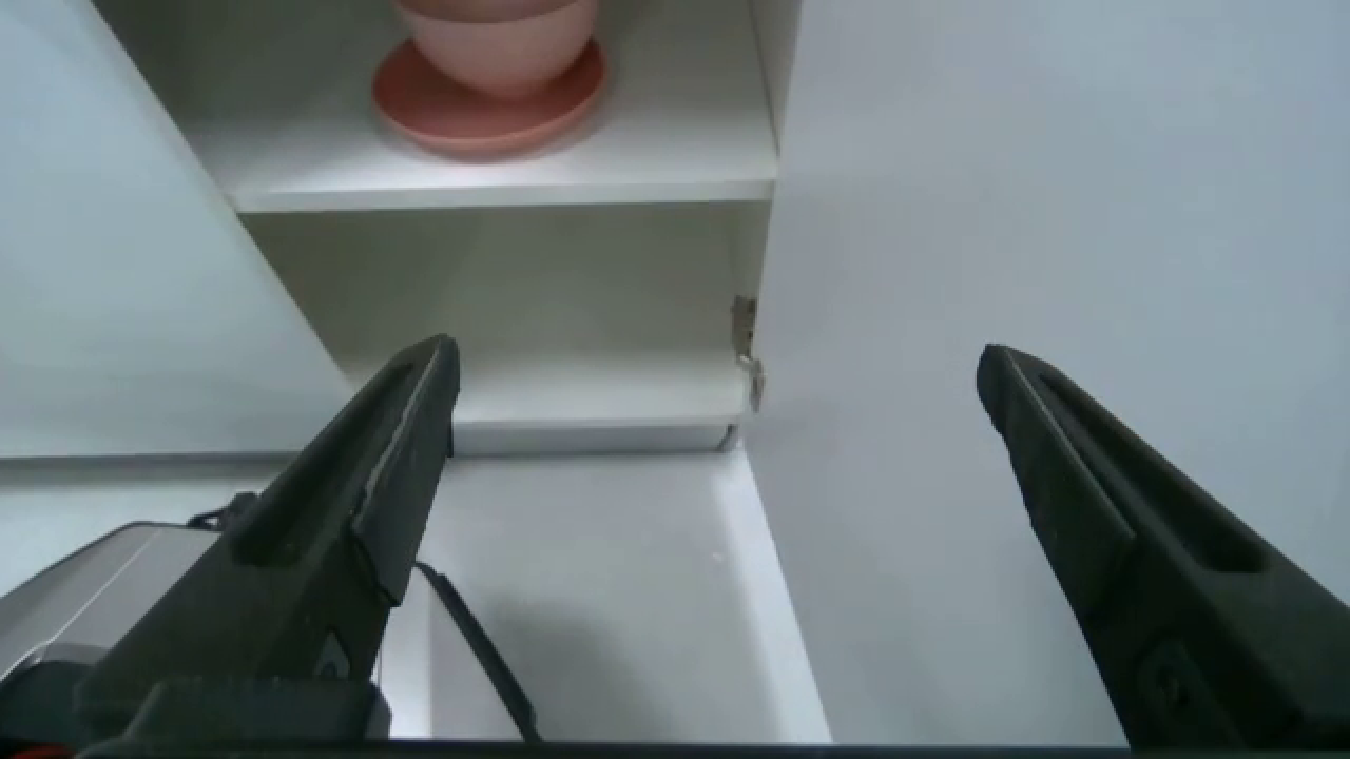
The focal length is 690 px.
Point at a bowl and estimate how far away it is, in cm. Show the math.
Position in the image: (494, 34)
Endpoints: (418, 48), (583, 48)
Apparent size = 583 - 418 = 165 px
True size ≈ 11.6 cm
Distance from the camera = focal length * true size / apparent size = 690 * 11.6 / 165 = 48.5 cm
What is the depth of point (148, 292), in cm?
51.1
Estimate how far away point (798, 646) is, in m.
0.702
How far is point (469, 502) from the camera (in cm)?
78.2
